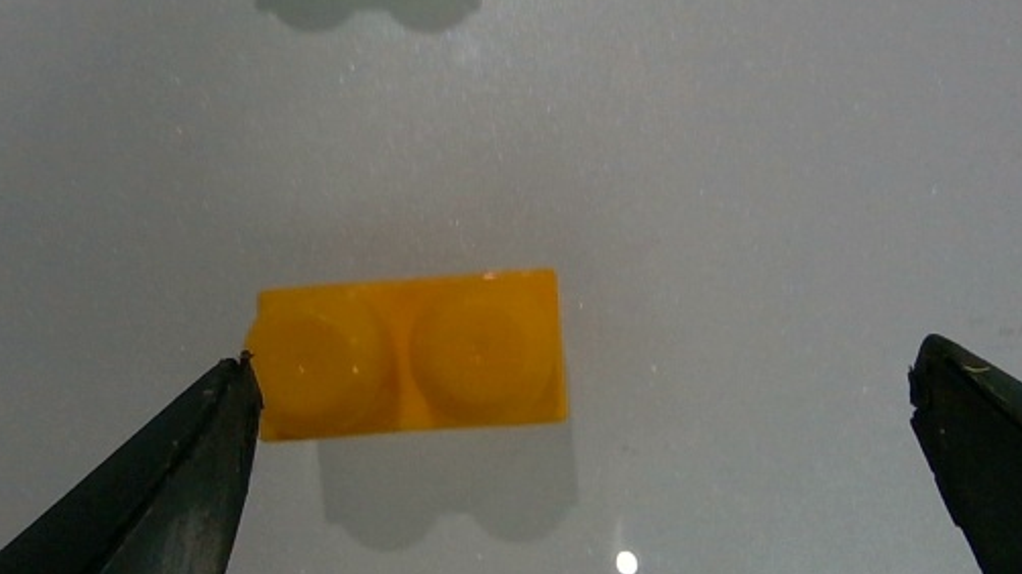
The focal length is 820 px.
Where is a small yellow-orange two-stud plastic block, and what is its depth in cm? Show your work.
Position in the image: (412, 357)
Edges: (400, 281), (411, 431)
Apparent size = sqrt((411 - 400)^2 + (431 - 281)^2) = 150 px
Real size: about 2.9 cm
Depth = focal length * real size / apparent size = 820 * 2.9 / 150 = 15.9 cm
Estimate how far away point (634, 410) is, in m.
0.212
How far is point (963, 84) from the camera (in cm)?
22.7
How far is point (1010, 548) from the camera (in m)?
0.082
